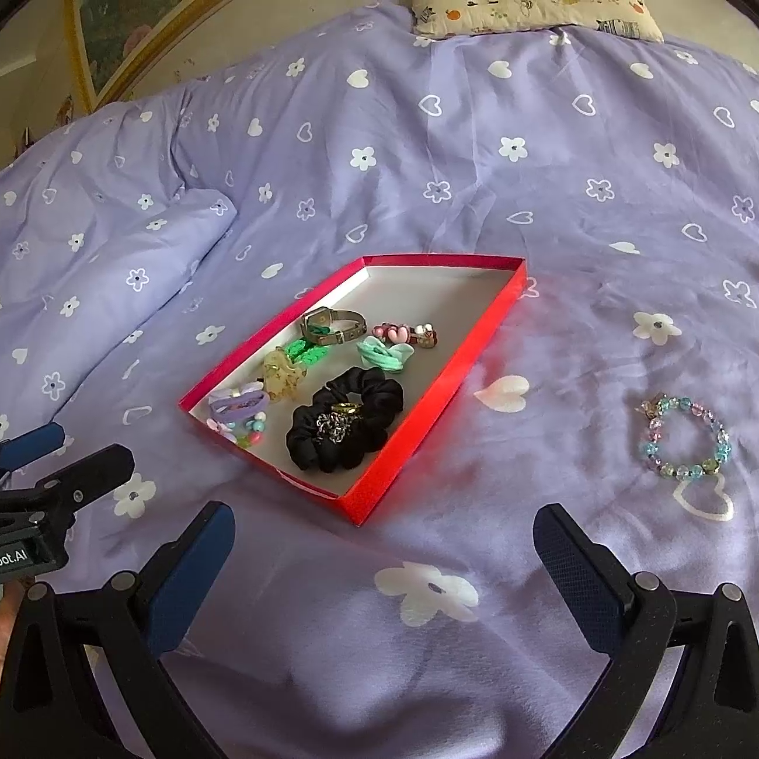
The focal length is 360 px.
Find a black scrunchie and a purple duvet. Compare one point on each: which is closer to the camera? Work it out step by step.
Black scrunchie: at (381, 396), depth ≈ 22.7 cm
Purple duvet: at (654, 183), depth ≈ 32.7 cm
Compare the depths: 22.7 < 32.7
Closer: black scrunchie
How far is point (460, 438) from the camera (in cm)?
20.0
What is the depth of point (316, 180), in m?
0.535
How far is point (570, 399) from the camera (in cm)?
20.1
